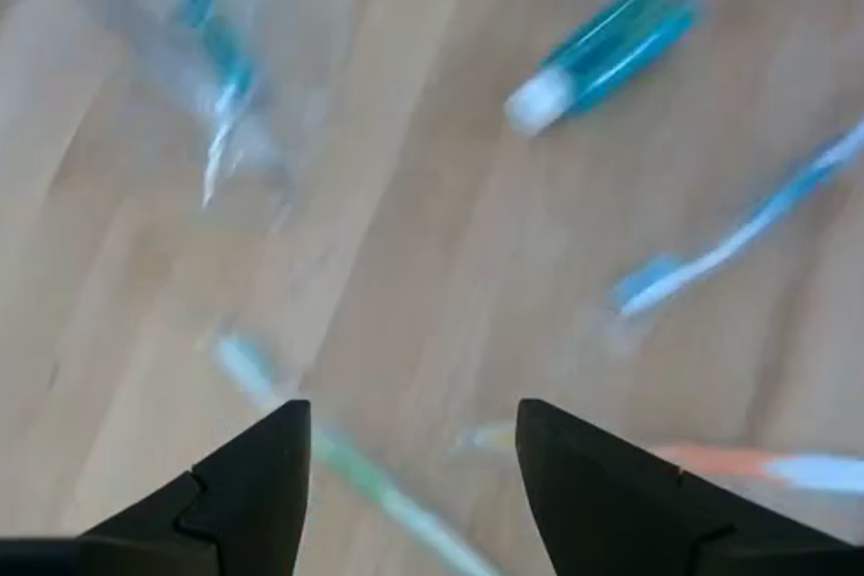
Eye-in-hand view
Query: Compute the x-y correction (end-effector frame, no approach) needed to point the gripper at the green toothbrush at (372, 493).
Result: 0.4 cm left; 10.6 cm down
Query: How far in front of the tool tip does the green toothbrush at (372, 493) sit along the approach axis, ignoring sideways offset?
Result: 11.8 cm
